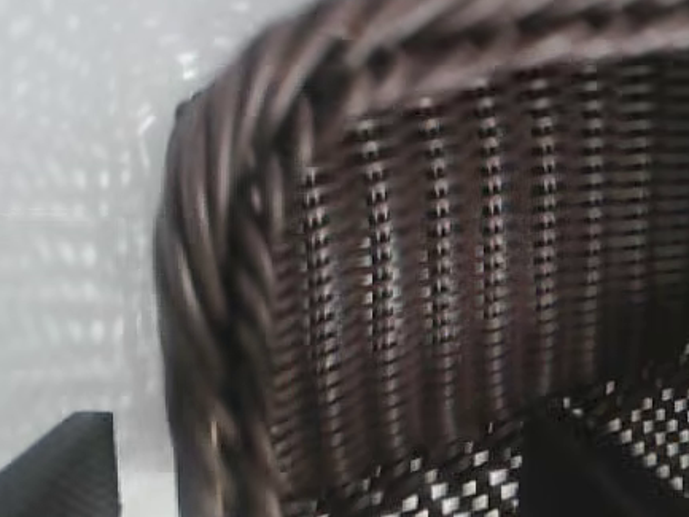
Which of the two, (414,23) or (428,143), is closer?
(414,23)

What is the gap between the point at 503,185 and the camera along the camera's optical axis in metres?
0.240

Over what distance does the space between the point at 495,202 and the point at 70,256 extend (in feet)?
0.392

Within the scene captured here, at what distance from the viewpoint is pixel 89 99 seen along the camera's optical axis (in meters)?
0.184

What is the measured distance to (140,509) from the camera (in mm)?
226

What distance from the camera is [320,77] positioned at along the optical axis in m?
0.104

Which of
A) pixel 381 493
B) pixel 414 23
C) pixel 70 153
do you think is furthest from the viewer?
pixel 381 493

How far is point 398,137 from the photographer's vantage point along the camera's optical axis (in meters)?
0.218

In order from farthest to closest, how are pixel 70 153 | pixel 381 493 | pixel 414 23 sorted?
pixel 381 493 → pixel 70 153 → pixel 414 23

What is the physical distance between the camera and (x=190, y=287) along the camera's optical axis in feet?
0.358

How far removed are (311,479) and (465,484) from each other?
47mm

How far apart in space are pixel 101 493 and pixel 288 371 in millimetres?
120

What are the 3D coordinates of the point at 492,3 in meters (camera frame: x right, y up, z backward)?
(0.020, 0.034, -0.110)

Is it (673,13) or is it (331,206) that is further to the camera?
(331,206)

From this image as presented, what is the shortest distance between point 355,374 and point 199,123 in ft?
0.472

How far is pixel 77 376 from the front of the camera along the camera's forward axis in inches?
8.02

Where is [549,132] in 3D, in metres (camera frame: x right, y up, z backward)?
(0.060, 0.037, -0.243)

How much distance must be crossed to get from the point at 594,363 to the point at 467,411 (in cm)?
5.3

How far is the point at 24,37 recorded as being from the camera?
0.567 ft

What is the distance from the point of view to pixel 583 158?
251 mm

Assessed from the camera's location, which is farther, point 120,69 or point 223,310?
point 120,69

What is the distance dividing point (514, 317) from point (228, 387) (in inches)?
6.32

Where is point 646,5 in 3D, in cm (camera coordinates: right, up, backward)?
(4.4, 3.7, -12.2)
